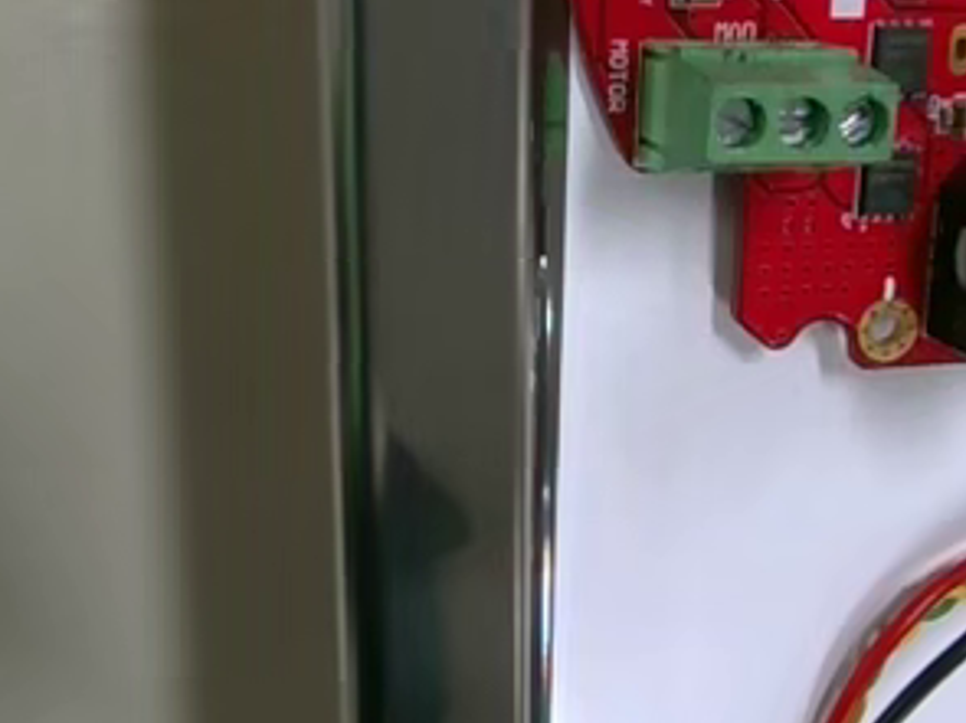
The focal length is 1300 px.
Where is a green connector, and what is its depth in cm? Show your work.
Location: (686, 103)
Edge pixels: (640, 107), (895, 107)
Size in pixels = 895 - 640 = 255 px
Real size ~ 2.2 cm
Distance = focal length * real size / size in pixels = 1300 * 2.2 / 255 = 11.2 cm
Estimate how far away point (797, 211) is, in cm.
12.1
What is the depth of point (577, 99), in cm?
11.6
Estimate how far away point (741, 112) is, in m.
0.11
